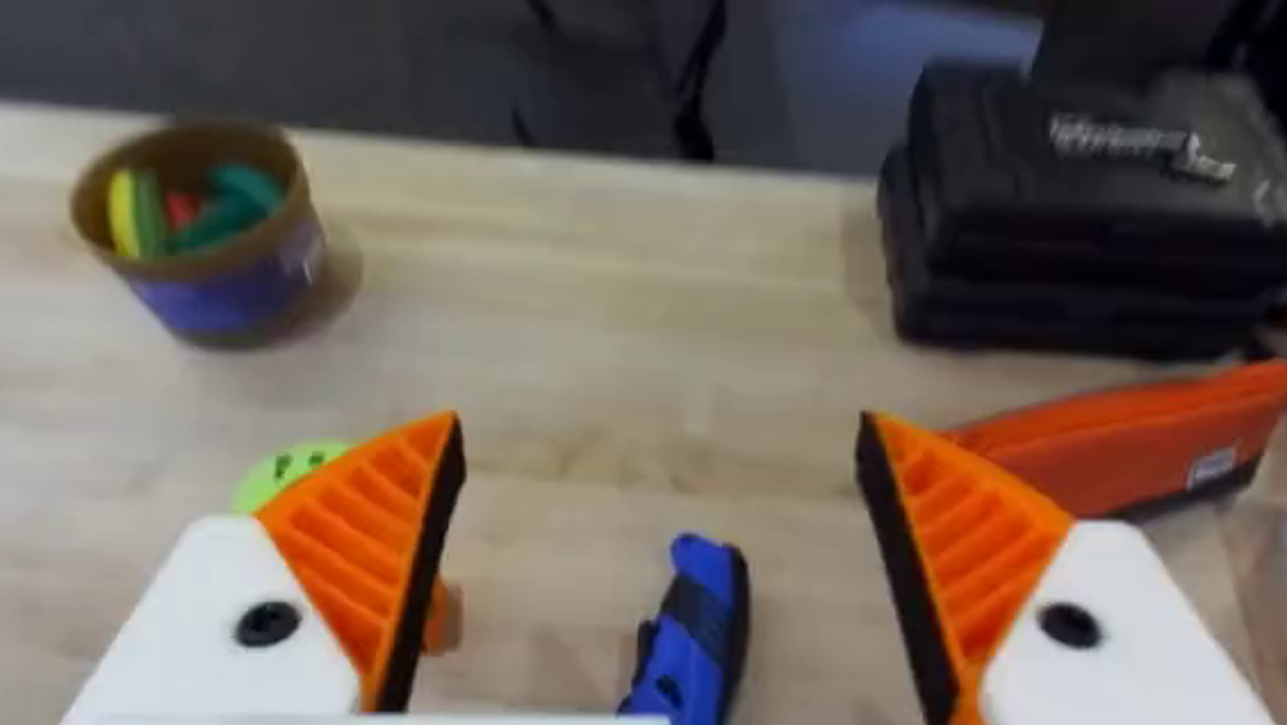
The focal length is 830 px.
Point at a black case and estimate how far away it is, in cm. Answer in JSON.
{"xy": [1083, 206], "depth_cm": 48.4}
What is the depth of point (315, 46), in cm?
199.7
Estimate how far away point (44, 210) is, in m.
0.641
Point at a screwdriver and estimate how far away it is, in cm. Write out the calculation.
Location: (695, 650)
Opposite edges: (635, 667), (736, 686)
Size in the image = √((736 − 635)² + (686 − 667)²) = 103 px
Real size ≈ 5.0 cm
Distance from the camera = focal length × real size / size in the image = 830 × 5.0 / 103 = 40.3 cm
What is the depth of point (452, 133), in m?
1.997
